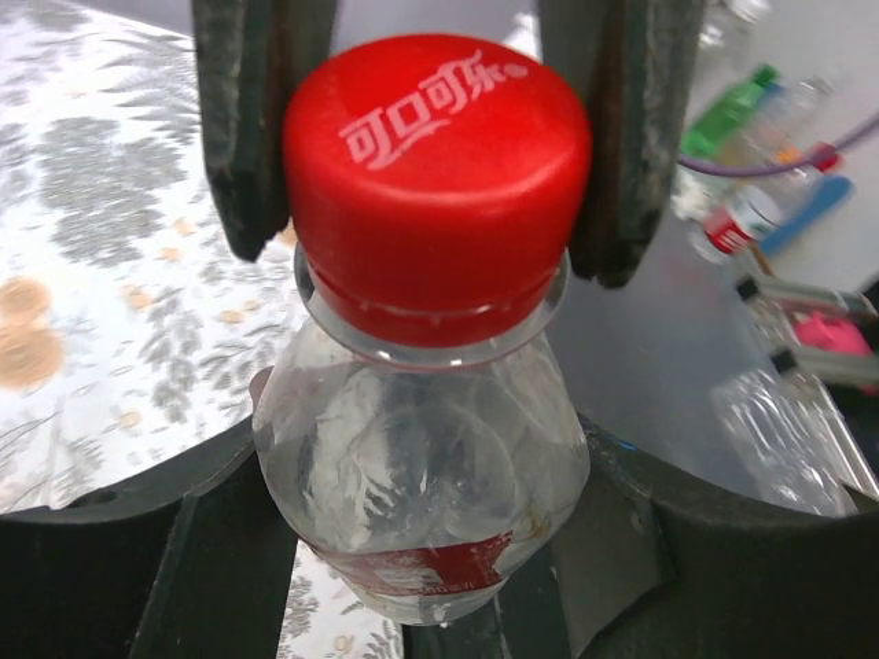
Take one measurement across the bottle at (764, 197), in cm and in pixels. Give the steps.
Actual size ≈ 6.2 cm
Edges: (753, 180), (782, 222)
Size in the image = sqrt((782 - 753)^2 + (222 - 180)^2) = 51 px
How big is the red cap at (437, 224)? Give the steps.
Actual size ≈ 3.3 cm
Edges: (437, 35), (437, 346)
Size in the image = 346 - 35 = 311 px
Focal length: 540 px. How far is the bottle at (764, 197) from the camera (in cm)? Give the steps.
Distance from the camera = focal length * actual size / size in the image = 540 * 6.2 / 51 = 65.6 cm
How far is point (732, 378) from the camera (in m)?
0.599
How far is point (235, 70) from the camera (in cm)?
4.4
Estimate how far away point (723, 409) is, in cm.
55.9
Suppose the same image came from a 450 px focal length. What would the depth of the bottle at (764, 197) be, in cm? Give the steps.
Distance from the camera = focal length * actual size / size in the image = 450 * 6.2 / 51 = 54.7 cm
